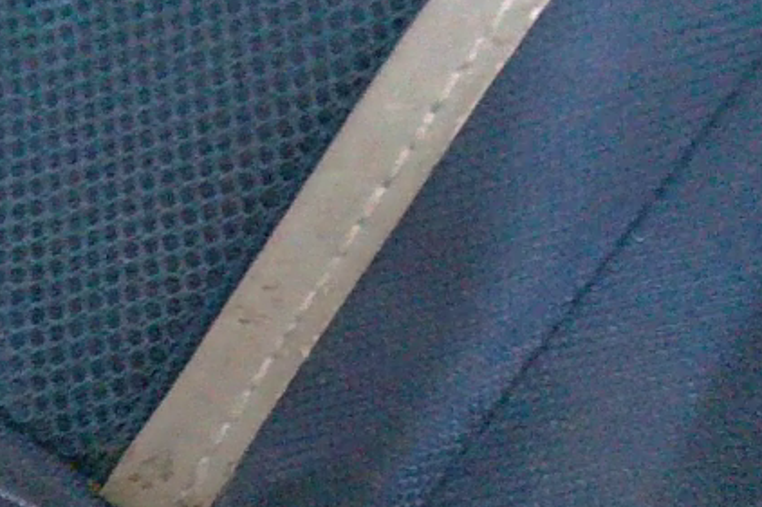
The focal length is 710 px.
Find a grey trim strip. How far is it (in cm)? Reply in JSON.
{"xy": [479, 13], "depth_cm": 7.2}
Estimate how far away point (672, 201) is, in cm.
7.7
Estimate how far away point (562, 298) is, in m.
0.077
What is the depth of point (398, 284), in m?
0.077
